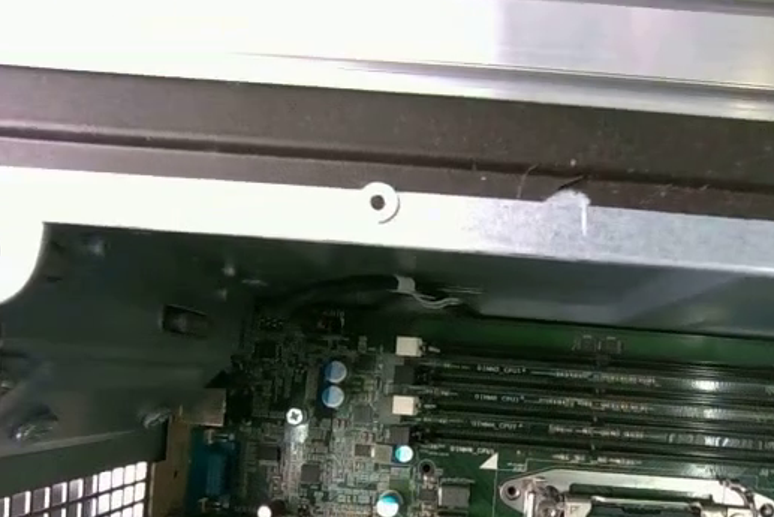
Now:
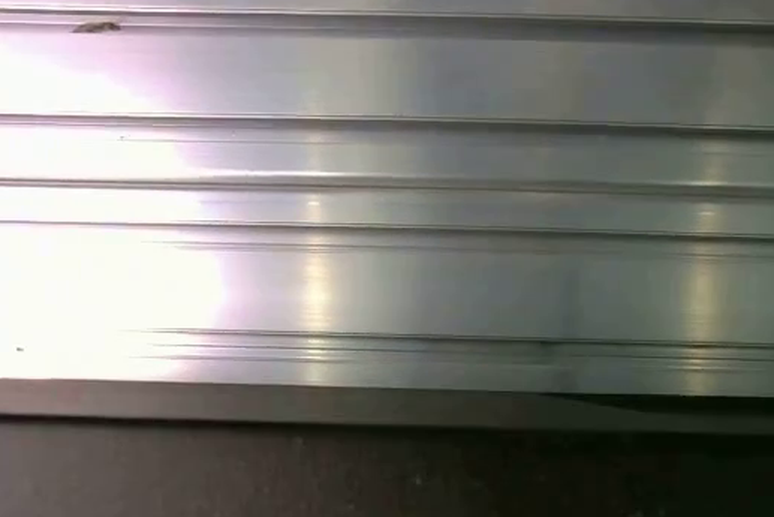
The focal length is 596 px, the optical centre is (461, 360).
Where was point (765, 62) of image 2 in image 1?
out of view
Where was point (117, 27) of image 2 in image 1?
out of view
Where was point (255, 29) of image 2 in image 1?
out of view
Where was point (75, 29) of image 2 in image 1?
out of view
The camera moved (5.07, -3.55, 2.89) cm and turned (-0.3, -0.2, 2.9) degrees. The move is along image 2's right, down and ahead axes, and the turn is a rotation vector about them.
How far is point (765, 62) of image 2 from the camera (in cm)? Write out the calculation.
In image 1: out of view, so can't triangulate
Estimated depth ≈ 20.8 cm
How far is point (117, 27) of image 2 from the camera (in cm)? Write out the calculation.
In image 1: out of view, so can't triangulate
Estimated depth ≈ 21.7 cm
